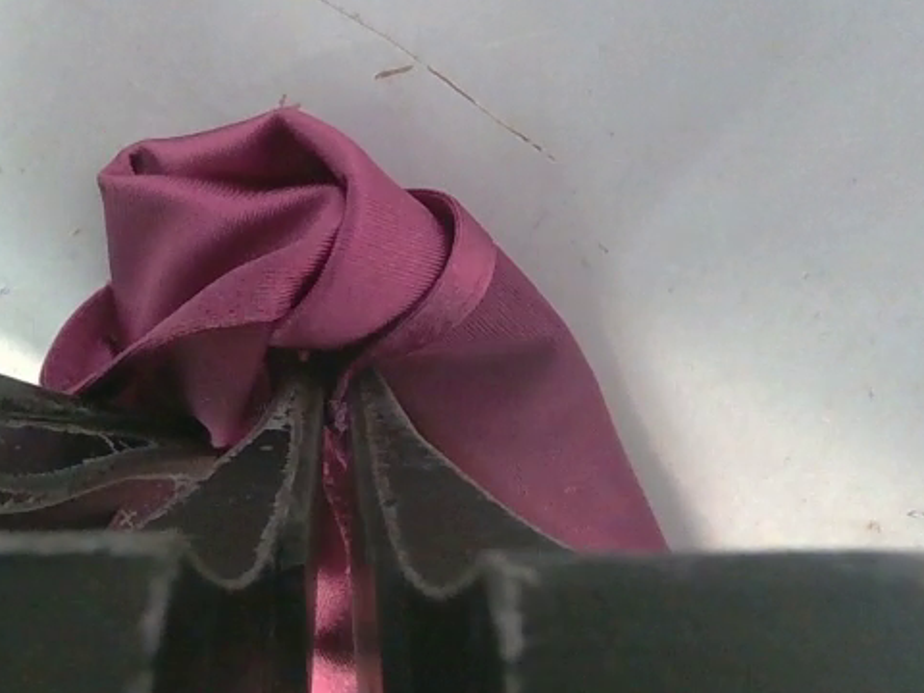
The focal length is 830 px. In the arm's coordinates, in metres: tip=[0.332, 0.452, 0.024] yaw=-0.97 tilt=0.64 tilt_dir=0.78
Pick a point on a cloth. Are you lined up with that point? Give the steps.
Cloth: at (278, 249)
Going straight down, the gripper lands at: (341, 363)
Offset right in the image ≈ -0.007 m
Offset up in the image ≈ 0.027 m
Image right, in the arm's axes = (cos(yaw), sin(yaw)) = (cos(-0.97), sin(-0.97)) = (0.565, -0.825)
Image up, in the arm's axes = (-sin(yaw), cos(yaw)) = (0.825, 0.565)
Move = offset right × image right + offset up × image up = -0.007 × (0.565, -0.825) + 0.027 × (0.825, 0.565) = (0.018, 0.021) m
Goal = tip + move = (0.332, 0.452) + (0.018, 0.021) = (0.350, 0.473) m
Length of the move = √(0.018² + 0.021²) = 0.028 m
Lined up (within 0.02 m)? 0.028 ≥ 0.02, so no
